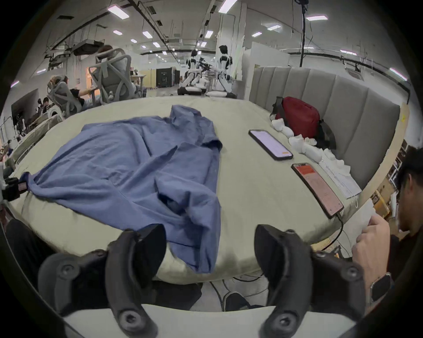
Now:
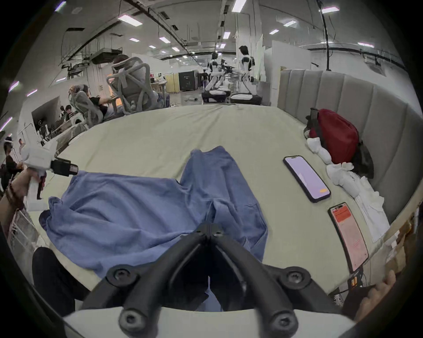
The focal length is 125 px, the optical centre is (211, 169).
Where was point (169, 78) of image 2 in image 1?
[147, 74]
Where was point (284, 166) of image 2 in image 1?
[249, 136]
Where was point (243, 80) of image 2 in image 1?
[220, 78]
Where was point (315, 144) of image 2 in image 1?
[279, 124]
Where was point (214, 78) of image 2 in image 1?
[191, 74]
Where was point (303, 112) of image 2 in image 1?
[271, 102]
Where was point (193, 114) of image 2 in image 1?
[170, 102]
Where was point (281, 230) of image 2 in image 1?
[247, 174]
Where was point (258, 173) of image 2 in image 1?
[225, 138]
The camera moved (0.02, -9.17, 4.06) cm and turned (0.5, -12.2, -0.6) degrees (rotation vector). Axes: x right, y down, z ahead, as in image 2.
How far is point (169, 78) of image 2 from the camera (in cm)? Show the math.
In image 1: (147, 74)
Lens distortion: too large to triangulate
Depth ≈ 563.8 cm
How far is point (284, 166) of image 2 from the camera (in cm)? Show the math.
In image 1: (249, 136)
Lens distortion: too large to triangulate
Depth ≈ 30.7 cm
